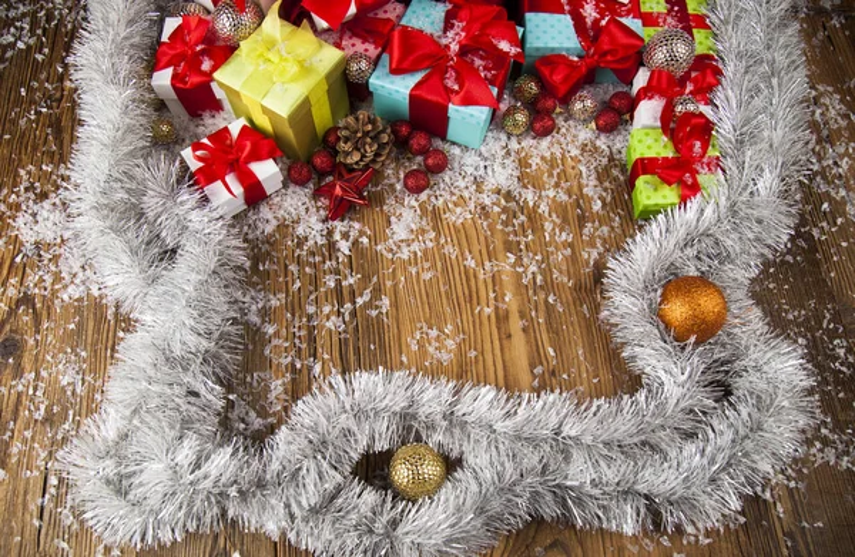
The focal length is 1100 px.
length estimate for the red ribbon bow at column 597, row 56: 10.2 centimetres
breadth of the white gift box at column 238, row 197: 8.3 centimetres
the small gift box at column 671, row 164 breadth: 7.9 centimetres
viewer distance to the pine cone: 99.9 centimetres
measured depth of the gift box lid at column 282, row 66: 95.9 centimetres
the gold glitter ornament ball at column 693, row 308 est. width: 5.8 centimetres
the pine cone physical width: 5.0 centimetres
